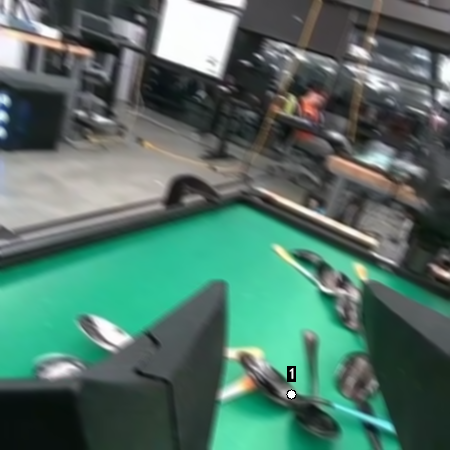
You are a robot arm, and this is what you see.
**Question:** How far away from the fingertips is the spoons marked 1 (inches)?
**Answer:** ~10.0 inches.

